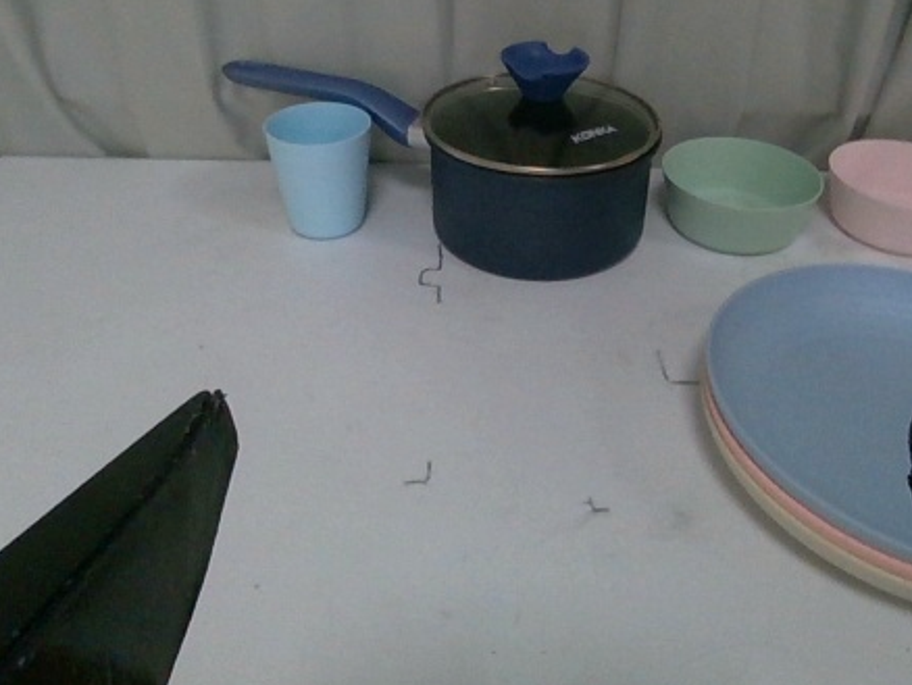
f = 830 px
Identify whether the blue plate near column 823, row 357 is left or right of the gripper in the image. right
How far into the scene is the blue plate, counting from the camera? Answer in cm. Number only. 49.1
